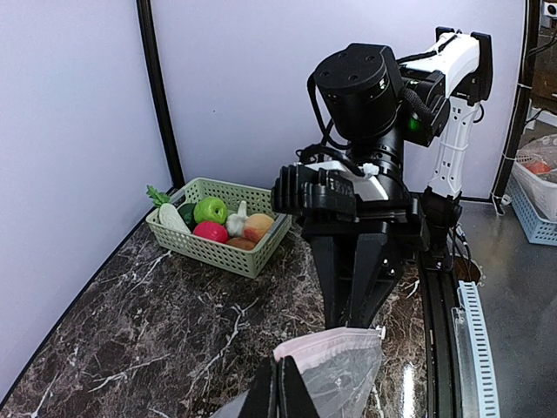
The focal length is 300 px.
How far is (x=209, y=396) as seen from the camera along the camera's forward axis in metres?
0.387

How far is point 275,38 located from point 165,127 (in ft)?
1.425

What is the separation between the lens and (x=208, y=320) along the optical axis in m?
0.509

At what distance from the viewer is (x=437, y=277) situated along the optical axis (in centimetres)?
54.0

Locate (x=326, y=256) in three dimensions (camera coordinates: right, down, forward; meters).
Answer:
(0.041, 0.034, 0.214)

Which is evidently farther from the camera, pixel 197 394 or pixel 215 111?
pixel 215 111

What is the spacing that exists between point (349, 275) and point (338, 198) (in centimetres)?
7.5

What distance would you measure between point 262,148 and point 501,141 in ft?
2.278

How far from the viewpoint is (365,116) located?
21.0 centimetres

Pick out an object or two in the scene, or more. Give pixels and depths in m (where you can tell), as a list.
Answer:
- blue basket (533, 210)
- zipper (326, 347): 0.108 m
- green basket (218, 252): 0.582 m

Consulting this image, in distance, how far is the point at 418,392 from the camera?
357mm

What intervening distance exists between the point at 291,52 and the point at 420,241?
0.637 m

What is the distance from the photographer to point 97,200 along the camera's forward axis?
64.7 centimetres

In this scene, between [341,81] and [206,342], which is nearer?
[341,81]

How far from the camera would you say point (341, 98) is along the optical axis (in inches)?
7.98

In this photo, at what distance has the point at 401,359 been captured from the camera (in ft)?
1.344

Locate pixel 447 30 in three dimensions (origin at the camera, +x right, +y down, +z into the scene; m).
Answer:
(0.277, -0.283, 0.352)

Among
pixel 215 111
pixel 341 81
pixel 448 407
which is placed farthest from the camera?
pixel 215 111
